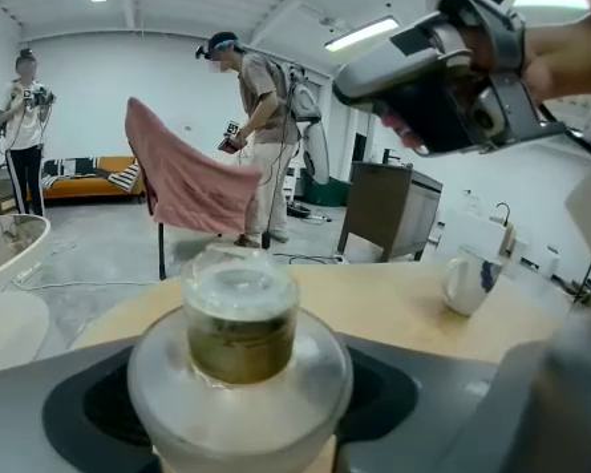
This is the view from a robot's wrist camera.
Can you tell how far the spot at pixel (90,243) is from the camera?
~98cm
Give me the depth of the spot at pixel (193,81).
~252cm
How distant is the spot at pixel (391,201) from the spot at pixel (343,218)?
~202cm
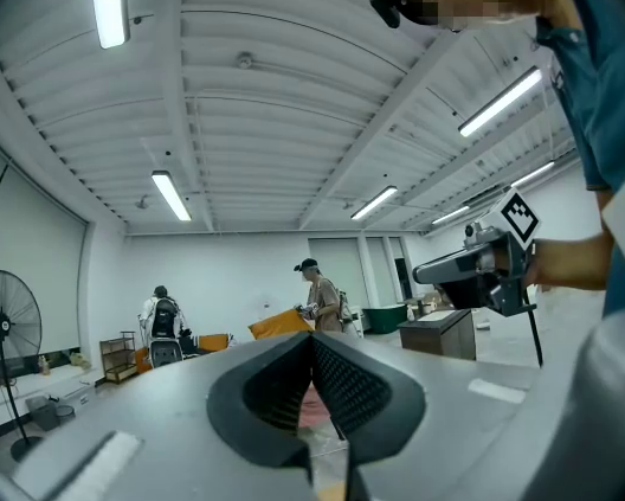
Can you tell how far the spot at pixel (419,167) is from the camera?
~269cm
Give me the depth of the spot at pixel (219,237).
~366cm
How distant is the spot at pixel (419,167) from the spot at pixel (204,204)?
~365cm
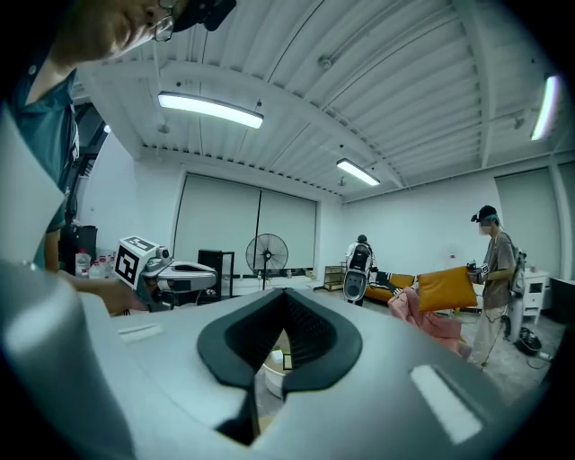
Can you tell how far the spot at pixel (390,204) is from the camera?
~306cm
Give me the depth of the spot at pixel (392,137).
~155cm
How distant is the spot at pixel (181,219) from the spot at pixel (393,290)?
~477cm
